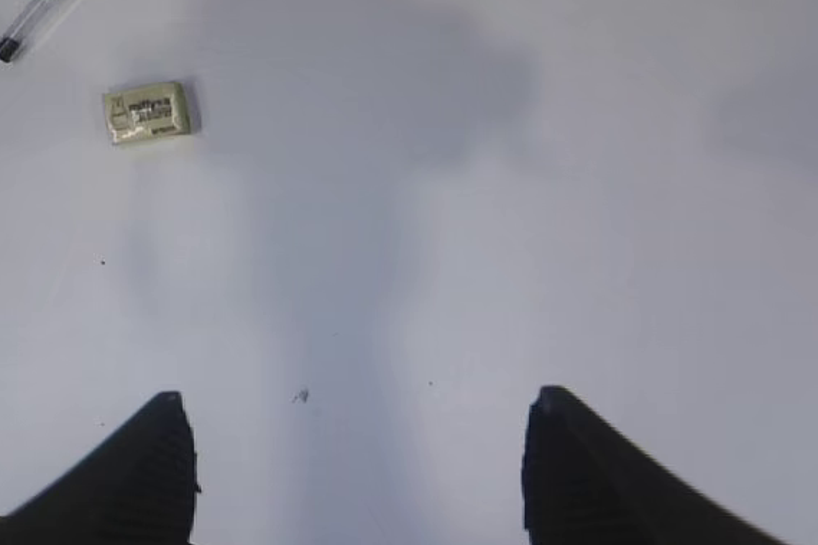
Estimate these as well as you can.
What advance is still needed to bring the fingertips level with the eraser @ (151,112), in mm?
~197 millimetres.

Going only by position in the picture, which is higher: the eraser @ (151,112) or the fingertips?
The eraser @ (151,112).

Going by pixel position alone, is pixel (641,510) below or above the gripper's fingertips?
Below.

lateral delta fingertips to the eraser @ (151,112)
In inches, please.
Left: 3 inches.

